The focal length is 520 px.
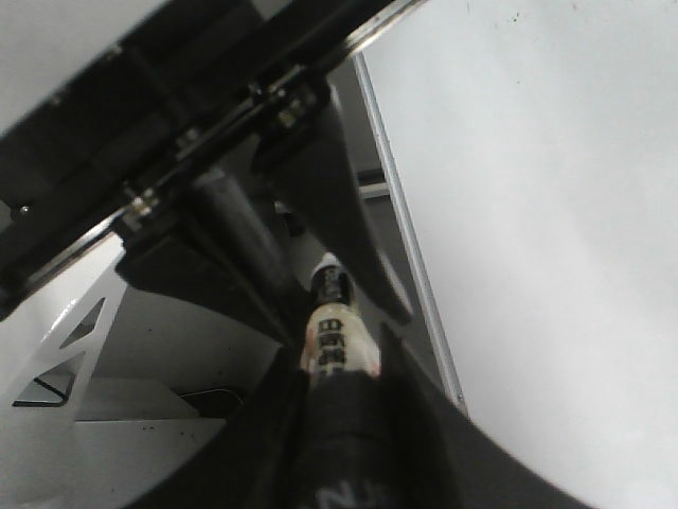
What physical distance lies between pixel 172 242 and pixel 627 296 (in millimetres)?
299

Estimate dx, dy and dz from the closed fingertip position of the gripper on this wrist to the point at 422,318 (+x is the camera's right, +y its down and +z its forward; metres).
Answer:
(0.078, 0.039, 0.370)

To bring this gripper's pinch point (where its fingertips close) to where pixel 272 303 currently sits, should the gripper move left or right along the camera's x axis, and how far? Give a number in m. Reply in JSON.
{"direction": "left", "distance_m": 0.021}

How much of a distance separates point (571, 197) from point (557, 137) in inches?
1.75

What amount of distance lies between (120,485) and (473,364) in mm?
409

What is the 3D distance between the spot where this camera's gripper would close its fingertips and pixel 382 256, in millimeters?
54

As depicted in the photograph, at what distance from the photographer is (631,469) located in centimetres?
31.5

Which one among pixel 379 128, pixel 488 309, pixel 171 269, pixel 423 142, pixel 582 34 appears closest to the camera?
pixel 171 269

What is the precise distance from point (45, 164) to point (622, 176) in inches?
12.93

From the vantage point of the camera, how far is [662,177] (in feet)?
1.028

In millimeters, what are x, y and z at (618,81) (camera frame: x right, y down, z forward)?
(180, -103, 336)

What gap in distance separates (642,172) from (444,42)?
219 mm

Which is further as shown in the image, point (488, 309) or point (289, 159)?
point (488, 309)

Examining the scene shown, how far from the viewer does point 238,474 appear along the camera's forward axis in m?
0.068

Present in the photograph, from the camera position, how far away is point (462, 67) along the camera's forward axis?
1.473 feet

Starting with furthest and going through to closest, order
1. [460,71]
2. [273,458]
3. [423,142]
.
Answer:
[423,142]
[460,71]
[273,458]

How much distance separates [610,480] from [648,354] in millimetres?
83

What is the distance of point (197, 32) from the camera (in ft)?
0.366

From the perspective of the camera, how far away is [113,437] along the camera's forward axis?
0.593 meters

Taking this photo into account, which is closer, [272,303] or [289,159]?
[289,159]

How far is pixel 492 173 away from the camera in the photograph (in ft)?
1.378

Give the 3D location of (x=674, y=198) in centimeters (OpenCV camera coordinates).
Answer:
(19.8, -2.5, 30.7)

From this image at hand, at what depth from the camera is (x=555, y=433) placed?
14.18 inches

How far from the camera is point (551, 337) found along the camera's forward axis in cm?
36.9

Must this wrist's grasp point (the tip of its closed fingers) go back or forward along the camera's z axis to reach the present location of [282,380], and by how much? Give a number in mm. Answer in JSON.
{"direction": "back", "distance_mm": 22}

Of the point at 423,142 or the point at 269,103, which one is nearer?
the point at 269,103

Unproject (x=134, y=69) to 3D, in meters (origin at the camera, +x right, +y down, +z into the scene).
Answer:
(-0.042, -0.036, 0.109)
